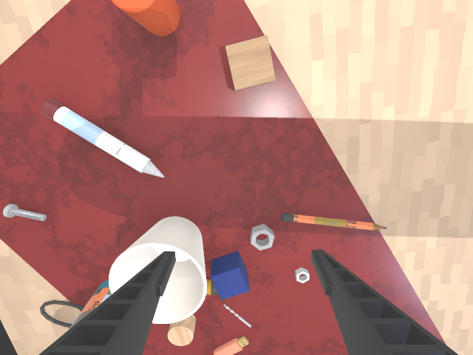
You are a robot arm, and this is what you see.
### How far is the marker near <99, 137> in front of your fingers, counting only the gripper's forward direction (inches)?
6.2 in

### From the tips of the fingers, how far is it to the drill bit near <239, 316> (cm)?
28.0 cm

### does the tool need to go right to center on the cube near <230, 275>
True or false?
False

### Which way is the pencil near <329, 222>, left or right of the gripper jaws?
Right

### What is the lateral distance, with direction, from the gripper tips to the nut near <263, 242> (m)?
Right: 0.028 m

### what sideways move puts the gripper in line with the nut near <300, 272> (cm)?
Right: 7.6 cm

